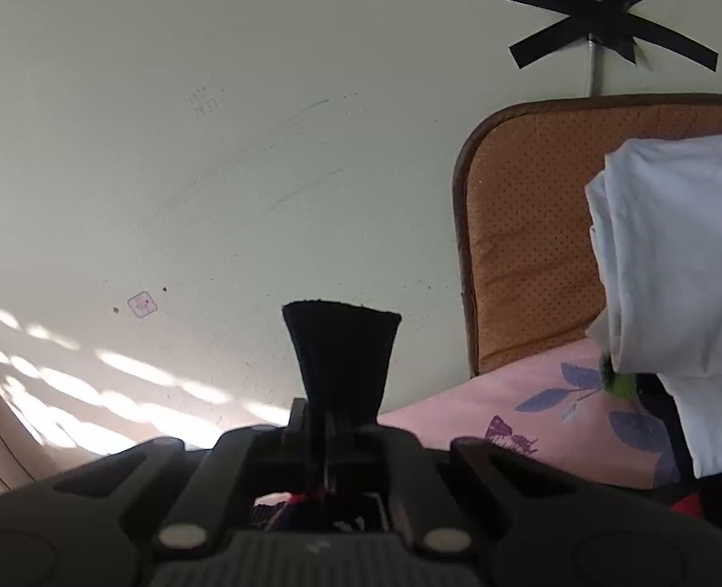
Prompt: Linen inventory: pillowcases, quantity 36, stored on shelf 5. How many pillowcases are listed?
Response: 36 pillowcases

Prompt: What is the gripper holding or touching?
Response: It seems to have a dark, flared object between its jaws, but it's unclear what that is or whether it's being held.

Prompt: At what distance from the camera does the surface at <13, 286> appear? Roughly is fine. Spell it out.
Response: Forty-six centimetres

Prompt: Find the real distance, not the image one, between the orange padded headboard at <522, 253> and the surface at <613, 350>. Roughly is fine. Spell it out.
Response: Sixteen centimetres

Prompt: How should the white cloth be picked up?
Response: Grip it gently by a folded edge so that it stays folded.

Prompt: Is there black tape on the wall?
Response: Yes, there is.

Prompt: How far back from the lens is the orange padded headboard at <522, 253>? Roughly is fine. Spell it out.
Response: Thirty-five centimetres

